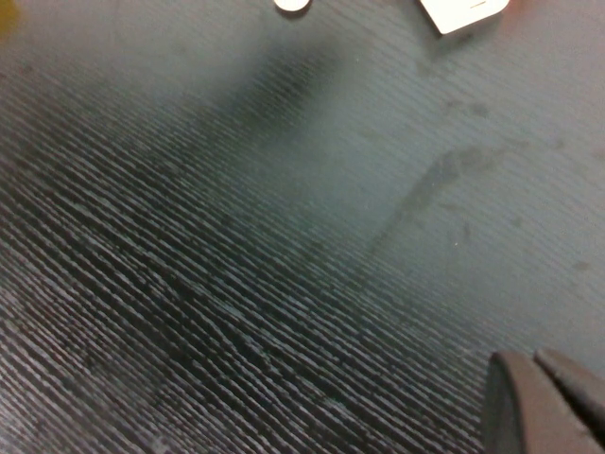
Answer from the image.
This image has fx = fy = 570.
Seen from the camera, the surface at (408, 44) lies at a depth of 352 mm.
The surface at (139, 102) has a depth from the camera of 339 mm.
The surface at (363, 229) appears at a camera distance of 317 mm.
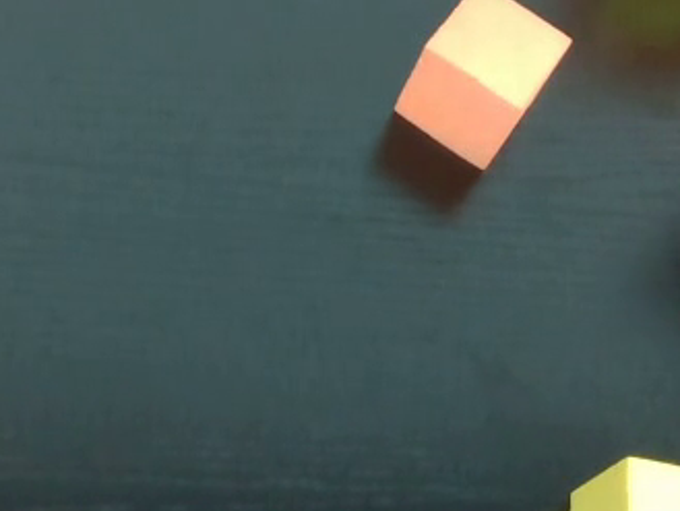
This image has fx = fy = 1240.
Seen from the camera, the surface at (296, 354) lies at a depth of 369 mm.
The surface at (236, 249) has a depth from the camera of 381 mm.
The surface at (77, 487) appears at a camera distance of 335 mm.
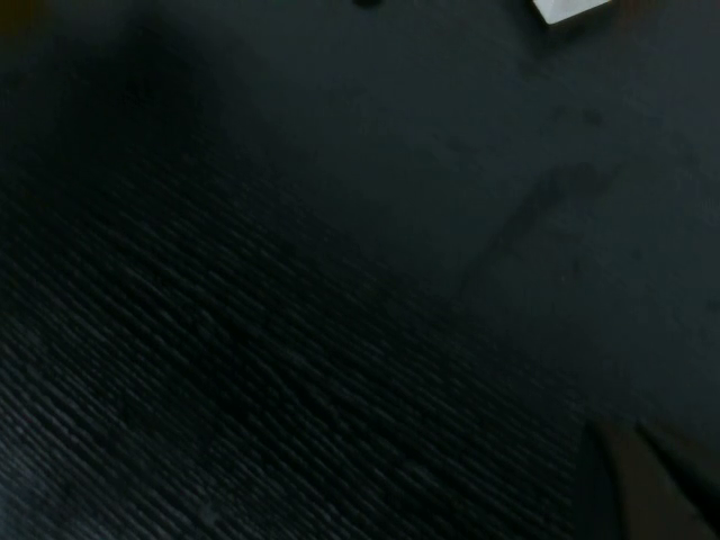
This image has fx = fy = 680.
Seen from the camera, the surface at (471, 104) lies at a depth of 338 mm.
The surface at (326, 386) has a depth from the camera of 299 mm.
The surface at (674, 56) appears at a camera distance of 344 mm.
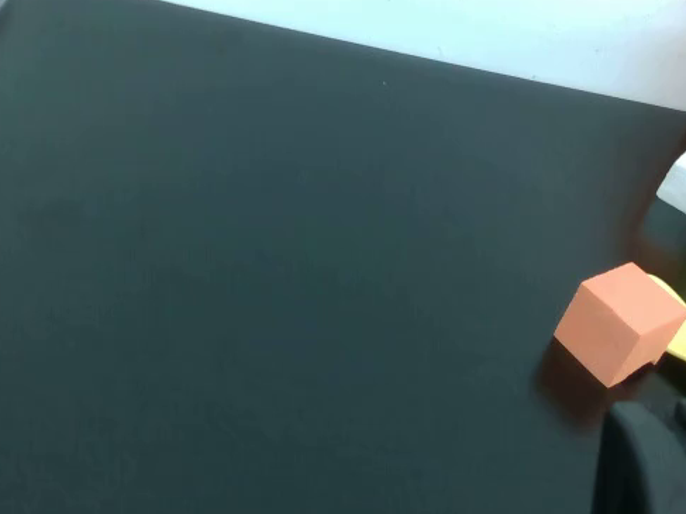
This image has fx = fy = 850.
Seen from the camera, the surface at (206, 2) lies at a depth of 611 mm.
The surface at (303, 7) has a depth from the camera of 609 mm.
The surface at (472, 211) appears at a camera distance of 489 mm.
